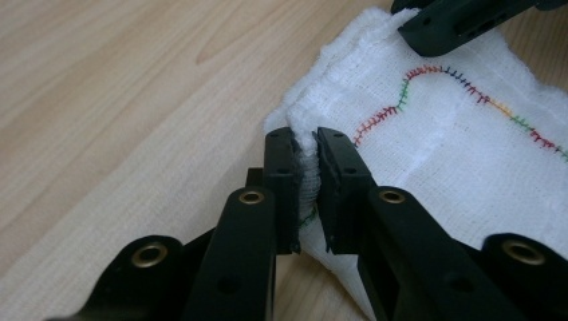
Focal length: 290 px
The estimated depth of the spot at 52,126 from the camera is 12 cm.
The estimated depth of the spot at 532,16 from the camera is 16 cm.
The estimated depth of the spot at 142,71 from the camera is 13 cm.
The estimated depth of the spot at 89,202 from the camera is 11 cm.
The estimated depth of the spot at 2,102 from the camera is 12 cm.
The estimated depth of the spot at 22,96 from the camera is 12 cm.
